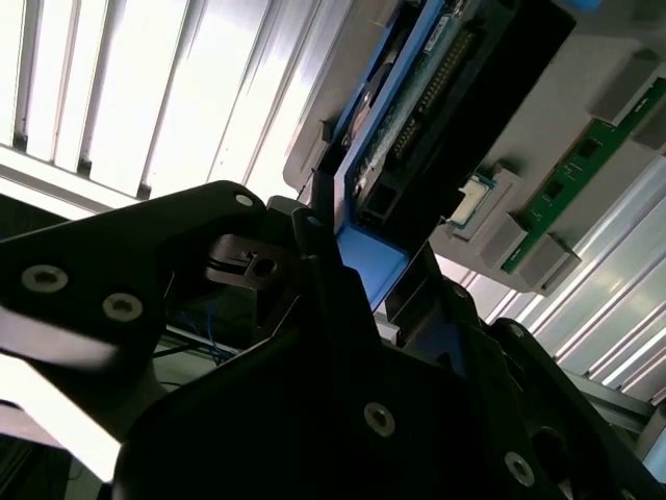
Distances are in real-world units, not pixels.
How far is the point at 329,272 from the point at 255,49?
189 mm

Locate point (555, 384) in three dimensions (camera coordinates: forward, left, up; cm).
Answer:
(10.0, -5.5, -3.4)

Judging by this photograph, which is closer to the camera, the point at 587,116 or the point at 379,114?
the point at 379,114

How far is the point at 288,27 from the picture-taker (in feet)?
0.744

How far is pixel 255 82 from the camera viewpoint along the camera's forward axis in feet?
0.793

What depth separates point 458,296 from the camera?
11.6 cm

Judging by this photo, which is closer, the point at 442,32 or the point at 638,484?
the point at 638,484

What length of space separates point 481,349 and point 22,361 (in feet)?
0.282

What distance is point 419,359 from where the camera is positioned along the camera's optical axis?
3.54 inches

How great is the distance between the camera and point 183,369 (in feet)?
4.312

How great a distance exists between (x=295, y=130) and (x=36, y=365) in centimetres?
21.5

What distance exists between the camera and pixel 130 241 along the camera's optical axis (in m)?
0.078

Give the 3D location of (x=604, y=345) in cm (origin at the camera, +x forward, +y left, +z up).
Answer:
(34.5, -23.1, -8.3)

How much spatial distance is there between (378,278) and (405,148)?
38mm

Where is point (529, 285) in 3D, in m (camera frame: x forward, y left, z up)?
(0.284, -0.137, -0.027)

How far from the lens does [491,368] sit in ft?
0.285

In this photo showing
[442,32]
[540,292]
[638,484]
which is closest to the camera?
[638,484]

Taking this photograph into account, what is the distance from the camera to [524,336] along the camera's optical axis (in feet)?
0.378

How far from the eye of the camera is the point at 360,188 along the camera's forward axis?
0.122 meters

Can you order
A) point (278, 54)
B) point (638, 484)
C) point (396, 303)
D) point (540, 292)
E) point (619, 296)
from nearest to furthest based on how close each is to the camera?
1. point (638, 484)
2. point (396, 303)
3. point (278, 54)
4. point (540, 292)
5. point (619, 296)

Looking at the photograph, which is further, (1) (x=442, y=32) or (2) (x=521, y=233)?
(2) (x=521, y=233)

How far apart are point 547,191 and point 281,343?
237mm

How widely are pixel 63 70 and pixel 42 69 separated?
1.3 cm
